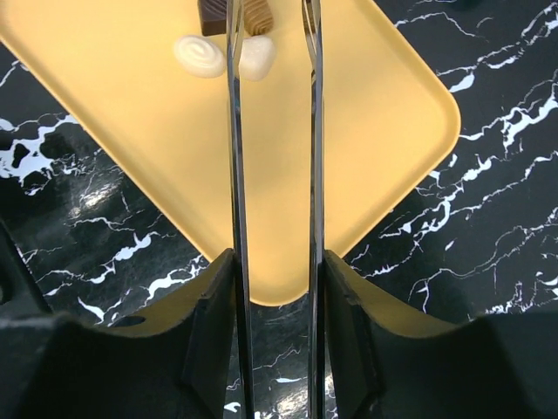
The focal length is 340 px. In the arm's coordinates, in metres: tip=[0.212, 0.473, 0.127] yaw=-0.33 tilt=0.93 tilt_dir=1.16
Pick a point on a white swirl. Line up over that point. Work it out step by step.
White swirl: at (202, 58)
Where the gripper would land: (264, 247)
Offset right in the picture: about -0.045 m
Offset up in the picture: about 0.135 m
Picture right, in the arm's axes = (cos(yaw), sin(yaw)) = (cos(-0.33), sin(-0.33)) = (0.946, -0.324)
Picture up, in the arm's axes = (-sin(yaw), cos(yaw)) = (0.324, 0.946)
Move = offset right * picture right + offset up * picture up = -0.045 * (0.946, -0.324) + 0.135 * (0.324, 0.946) = (0.001, 0.142) m
Target = tip + move = (0.212, 0.473) + (0.001, 0.142) = (0.213, 0.615) m
Distance to move = sqrt(0.001^2 + 0.142^2) = 0.142 m
Lined up before moving (within 0.02 m)? 0.142 >= 0.02, so no
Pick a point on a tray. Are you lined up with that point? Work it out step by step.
Tray: at (101, 56)
Where the gripper would land: (264, 247)
Offset right in the picture: about -0.118 m
Offset up in the picture: about 0.139 m
Picture right, in the arm's axes = (cos(yaw), sin(yaw)) = (cos(-0.33), sin(-0.33)) = (0.946, -0.324)
Picture up, in the arm's axes = (-sin(yaw), cos(yaw)) = (0.324, 0.946)
Move = offset right * picture right + offset up * picture up = -0.118 * (0.946, -0.324) + 0.139 * (0.324, 0.946) = (-0.067, 0.170) m
Target = tip + move = (0.212, 0.473) + (-0.067, 0.170) = (0.145, 0.643) m
Distance to move = sqrt((-0.067)^2 + 0.170^2) = 0.183 m
Lined up (within 0.02 m)? 0.183 >= 0.02, so no
